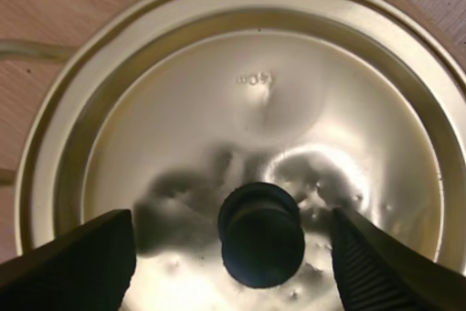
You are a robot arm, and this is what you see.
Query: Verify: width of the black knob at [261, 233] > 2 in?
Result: No
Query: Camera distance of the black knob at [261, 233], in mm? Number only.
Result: 107
